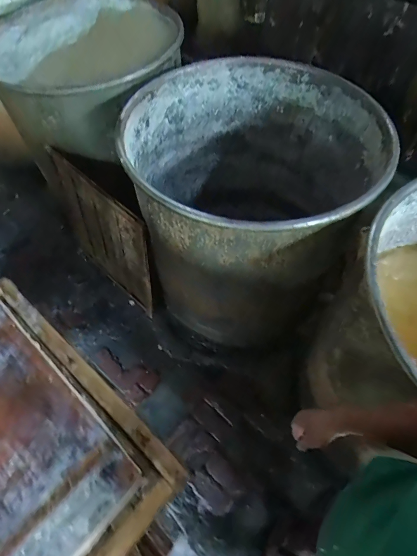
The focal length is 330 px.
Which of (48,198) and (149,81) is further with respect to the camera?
(48,198)

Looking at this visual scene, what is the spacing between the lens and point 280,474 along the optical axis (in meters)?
1.24

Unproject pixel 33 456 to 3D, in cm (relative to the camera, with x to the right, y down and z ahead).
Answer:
(-27.6, 28.2, 52.1)

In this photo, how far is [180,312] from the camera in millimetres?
1438

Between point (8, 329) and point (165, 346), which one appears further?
point (165, 346)

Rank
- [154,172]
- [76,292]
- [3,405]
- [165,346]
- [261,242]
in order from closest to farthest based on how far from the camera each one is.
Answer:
[3,405]
[261,242]
[154,172]
[165,346]
[76,292]

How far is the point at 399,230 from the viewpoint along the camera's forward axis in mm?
1017

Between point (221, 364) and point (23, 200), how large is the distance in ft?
5.16

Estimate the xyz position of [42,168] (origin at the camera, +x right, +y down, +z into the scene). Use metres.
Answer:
(-0.839, -0.551, 1.669)

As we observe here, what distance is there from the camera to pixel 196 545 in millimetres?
1121

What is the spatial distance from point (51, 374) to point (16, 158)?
1986 mm

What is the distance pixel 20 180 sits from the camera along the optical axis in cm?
204.0

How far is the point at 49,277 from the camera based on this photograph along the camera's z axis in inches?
69.44

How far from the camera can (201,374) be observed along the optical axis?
57.60 inches

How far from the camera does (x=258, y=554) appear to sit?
1.10 meters

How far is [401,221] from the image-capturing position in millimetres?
970

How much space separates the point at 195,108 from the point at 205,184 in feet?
1.37

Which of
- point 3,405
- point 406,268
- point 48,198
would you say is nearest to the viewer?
point 3,405

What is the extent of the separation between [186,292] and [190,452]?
0.64 metres

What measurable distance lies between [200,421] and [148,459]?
86.5 centimetres

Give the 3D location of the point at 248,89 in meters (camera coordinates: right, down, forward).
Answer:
(0.168, -0.790, 1.382)

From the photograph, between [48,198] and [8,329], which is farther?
[48,198]

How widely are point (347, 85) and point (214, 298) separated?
89.2 cm
